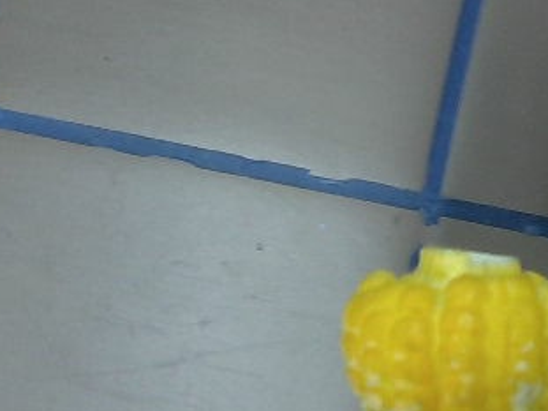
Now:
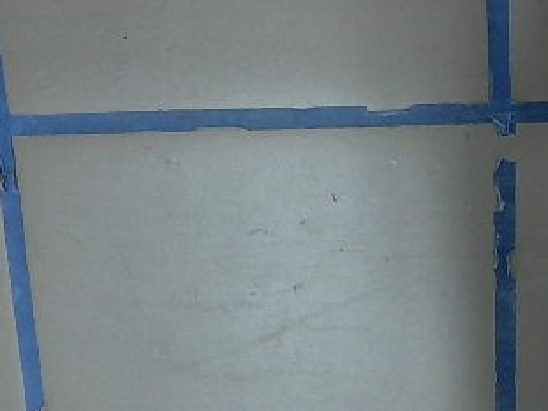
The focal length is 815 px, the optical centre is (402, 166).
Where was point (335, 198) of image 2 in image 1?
[261, 247]
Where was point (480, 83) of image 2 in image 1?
[416, 173]
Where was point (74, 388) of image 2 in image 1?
out of view
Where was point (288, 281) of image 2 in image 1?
[198, 315]
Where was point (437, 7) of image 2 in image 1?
[392, 97]
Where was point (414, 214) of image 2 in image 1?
[330, 278]
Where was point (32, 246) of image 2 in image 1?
out of view
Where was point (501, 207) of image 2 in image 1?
hidden
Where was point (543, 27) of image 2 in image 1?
[481, 136]
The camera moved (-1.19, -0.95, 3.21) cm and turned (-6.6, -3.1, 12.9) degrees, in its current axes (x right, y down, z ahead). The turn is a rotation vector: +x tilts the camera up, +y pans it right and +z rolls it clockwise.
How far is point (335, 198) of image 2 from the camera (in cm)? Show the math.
Match in image 1: (261, 247)
Lens distortion: small
Corrected for the turn = (261, 247) rotated by (6.6, 3.1, -12.9) degrees = (317, 177)
Shift in y = 177 − 198 = -21 px
Pixels from centre = 177 − 166 = 11 px
Depth = (focal length × move down − pixels from centre × move ahead) / shift = (815 × (-0.95) − 11 × 3.21) / (-21) = (-774.25 − 35.31) / (-21) = -809.56 / (-21) = 38.6 cm
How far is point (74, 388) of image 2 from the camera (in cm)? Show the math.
Match in image 1: out of view, so can't triangulate
Depth by eye ≈ 41.6 cm
